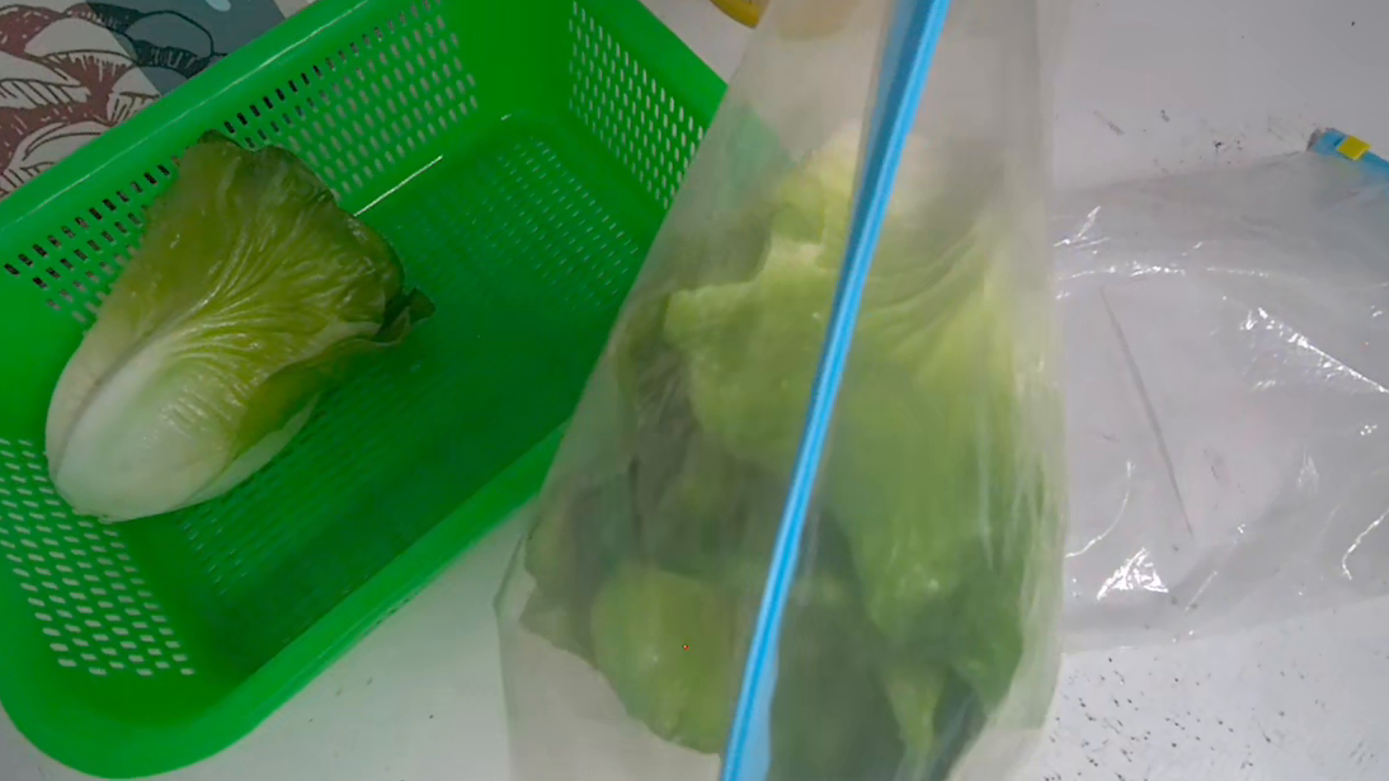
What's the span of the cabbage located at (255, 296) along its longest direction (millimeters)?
About 163 millimeters.
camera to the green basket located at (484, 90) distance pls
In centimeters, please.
About 49.9 centimeters.
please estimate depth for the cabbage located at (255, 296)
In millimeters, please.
About 379 millimeters.
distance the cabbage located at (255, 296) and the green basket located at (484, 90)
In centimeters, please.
About 19.3 centimeters.
